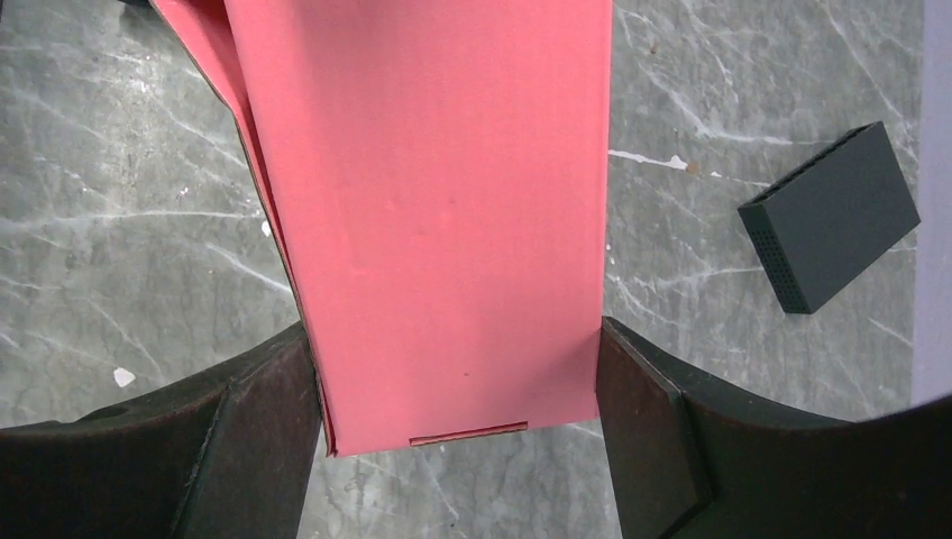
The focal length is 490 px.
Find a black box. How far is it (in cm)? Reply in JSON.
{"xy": [834, 213], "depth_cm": 39.5}
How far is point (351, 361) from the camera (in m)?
0.127
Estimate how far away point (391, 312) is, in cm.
12.3
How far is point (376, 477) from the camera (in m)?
0.296
